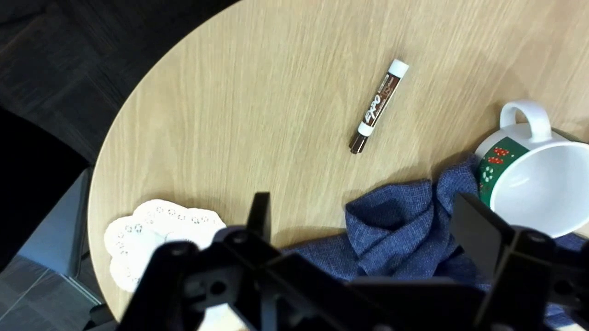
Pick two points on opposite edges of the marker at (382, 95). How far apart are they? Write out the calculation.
Actual span ≈ 11.7 cm
Opposite edges: (351, 152), (402, 61)
Span in pixels = sqrt((402 - 351)^2 + (152 - 61)^2) = 104 px
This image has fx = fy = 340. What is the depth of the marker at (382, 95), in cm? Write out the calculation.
Distance = focal length * actual span / span in pixels = 340 * 11.7 / 104 = 38.2 cm
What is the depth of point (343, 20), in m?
0.363
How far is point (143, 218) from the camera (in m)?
0.482
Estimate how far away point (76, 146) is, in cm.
126.7
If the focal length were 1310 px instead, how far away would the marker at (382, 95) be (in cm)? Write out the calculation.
Distance = focal length * actual span / span in pixels = 1310 * 11.7 / 104 = 147.4 cm
